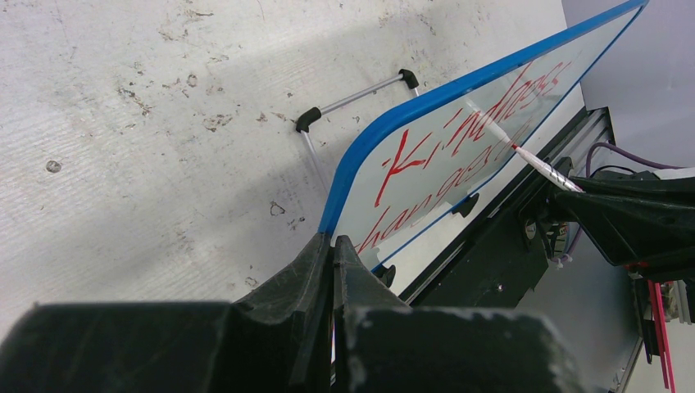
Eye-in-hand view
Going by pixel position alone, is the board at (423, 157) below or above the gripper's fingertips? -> In the photo, the board at (423, 157) is above the gripper's fingertips.
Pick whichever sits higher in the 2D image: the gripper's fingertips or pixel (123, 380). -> The gripper's fingertips are higher in the 2D image.
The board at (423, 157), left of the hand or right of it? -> Right for the board at (423, 157).
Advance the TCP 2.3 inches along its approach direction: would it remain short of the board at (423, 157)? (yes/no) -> no
